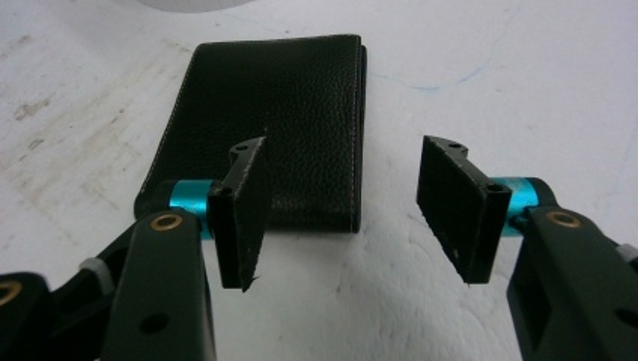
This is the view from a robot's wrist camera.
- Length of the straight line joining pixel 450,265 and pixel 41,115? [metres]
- Estimated: 0.241 metres.
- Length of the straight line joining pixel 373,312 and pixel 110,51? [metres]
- Estimated: 0.228 metres.
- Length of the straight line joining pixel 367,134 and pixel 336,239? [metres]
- Estimated: 0.056 metres.
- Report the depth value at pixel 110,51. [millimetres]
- Depth: 216 millimetres.
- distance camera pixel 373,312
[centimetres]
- I'd say 12.5 centimetres.
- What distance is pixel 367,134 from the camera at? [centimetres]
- It's about 16.2 centimetres away.
